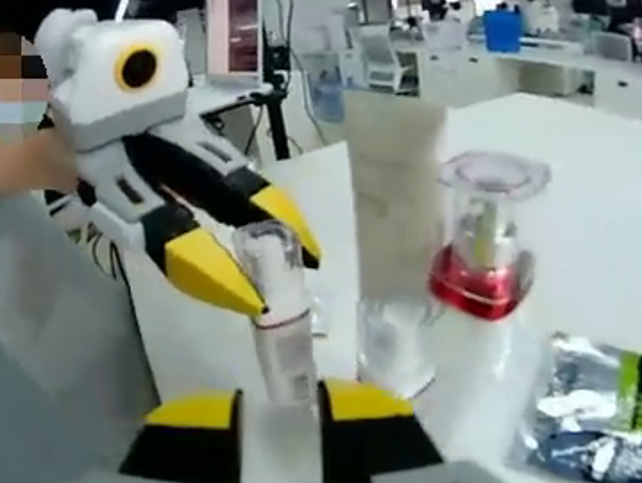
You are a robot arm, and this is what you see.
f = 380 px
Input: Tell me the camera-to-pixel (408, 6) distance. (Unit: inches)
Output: ~176.5 inches
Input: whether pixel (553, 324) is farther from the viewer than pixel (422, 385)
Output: yes
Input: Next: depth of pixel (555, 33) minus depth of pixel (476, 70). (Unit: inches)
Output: ~44.2 inches
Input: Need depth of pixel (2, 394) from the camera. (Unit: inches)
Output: ~6.5 inches
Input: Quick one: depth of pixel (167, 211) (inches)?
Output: ~6.5 inches
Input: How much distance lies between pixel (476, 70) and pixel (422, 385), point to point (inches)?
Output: ~110.0 inches
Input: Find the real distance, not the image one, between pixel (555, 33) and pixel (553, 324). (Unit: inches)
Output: ~197.2 inches
